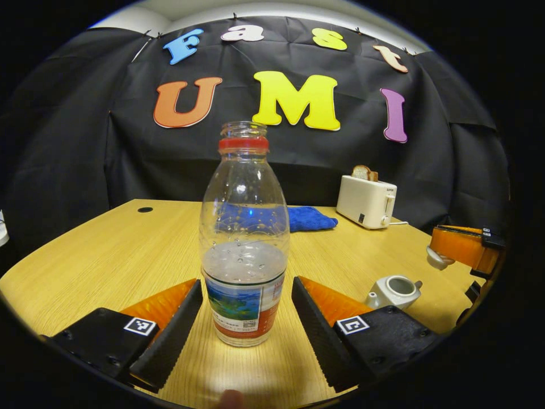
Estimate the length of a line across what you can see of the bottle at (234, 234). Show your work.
Actual span ≈ 5.3 cm
Edges: (199, 234), (289, 234)
Apparent span = 289 - 199 = 90 px
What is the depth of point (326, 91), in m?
0.51
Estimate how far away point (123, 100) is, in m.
0.52
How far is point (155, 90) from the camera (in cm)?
52.7
